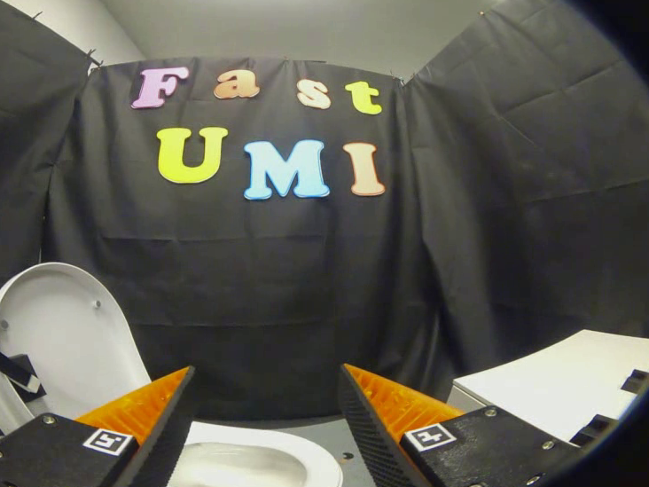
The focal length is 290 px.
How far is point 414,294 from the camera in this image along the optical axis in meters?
1.284

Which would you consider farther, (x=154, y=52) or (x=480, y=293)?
(x=154, y=52)

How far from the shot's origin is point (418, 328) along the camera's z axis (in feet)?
4.008

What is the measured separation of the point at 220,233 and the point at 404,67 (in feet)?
7.638

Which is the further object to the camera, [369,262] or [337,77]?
[337,77]

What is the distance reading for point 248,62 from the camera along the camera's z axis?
1.393 metres

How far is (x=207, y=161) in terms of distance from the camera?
46.45 inches

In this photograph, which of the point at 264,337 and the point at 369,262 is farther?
the point at 369,262

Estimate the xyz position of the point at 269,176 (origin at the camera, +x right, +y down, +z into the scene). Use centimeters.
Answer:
(-23.7, -34.4, 125.8)

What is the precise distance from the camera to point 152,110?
1.100 m

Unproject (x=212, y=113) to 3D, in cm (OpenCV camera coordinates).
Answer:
(-52.8, -75.6, 123.8)

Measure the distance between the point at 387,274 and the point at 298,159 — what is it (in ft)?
2.431

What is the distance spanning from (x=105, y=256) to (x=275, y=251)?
710mm

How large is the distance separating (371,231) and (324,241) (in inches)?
9.05

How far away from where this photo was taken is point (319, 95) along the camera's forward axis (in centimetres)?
146.8

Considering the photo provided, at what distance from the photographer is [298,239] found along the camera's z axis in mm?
1233

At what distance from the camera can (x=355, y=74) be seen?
5.174 ft

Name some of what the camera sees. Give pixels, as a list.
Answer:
- bowl [238, 473]
